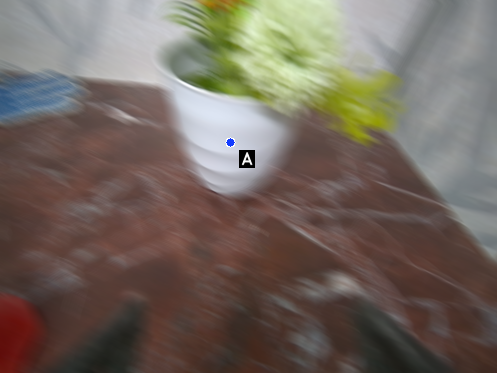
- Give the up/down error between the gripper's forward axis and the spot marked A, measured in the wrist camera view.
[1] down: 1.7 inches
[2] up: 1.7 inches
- 2
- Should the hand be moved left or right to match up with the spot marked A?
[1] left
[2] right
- 1
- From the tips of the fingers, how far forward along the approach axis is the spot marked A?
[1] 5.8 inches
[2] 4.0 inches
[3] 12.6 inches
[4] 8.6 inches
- 2
